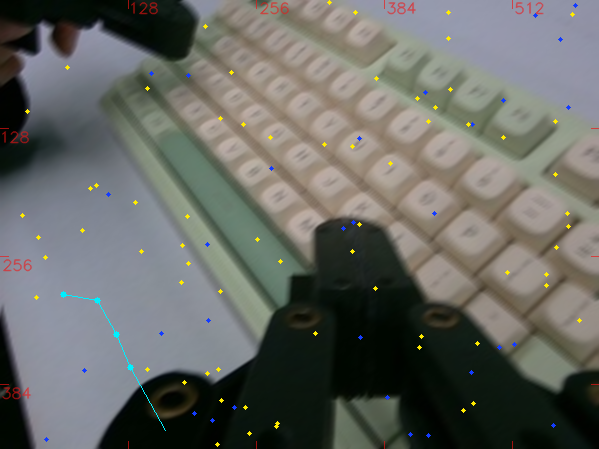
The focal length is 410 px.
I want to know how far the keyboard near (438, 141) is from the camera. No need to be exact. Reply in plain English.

I'd say 15 cm.

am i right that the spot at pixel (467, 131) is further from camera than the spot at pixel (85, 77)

No.

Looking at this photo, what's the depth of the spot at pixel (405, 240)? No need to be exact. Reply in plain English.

It's roughly 14 cm from the lens.

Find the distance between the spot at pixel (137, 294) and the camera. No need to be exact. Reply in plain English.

Looks like 19 cm.

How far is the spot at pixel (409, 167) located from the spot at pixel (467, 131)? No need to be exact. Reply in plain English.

Just about 3 cm.

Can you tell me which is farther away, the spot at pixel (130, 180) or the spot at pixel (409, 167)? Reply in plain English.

That's the spot at pixel (130, 180).

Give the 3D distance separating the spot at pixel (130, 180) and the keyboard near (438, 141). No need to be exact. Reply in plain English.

Close to 17 cm.

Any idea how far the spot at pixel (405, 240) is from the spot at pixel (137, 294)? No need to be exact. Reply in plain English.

Roughly 13 cm in a straight line.

